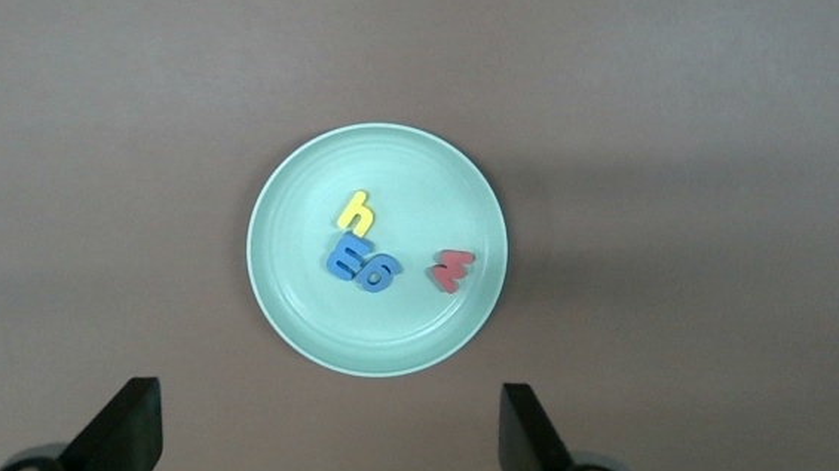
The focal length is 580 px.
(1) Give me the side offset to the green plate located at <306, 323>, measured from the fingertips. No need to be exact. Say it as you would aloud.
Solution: left: forty millimetres
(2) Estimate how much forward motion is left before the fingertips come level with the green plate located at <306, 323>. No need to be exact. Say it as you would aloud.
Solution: two hundred ninety-nine millimetres
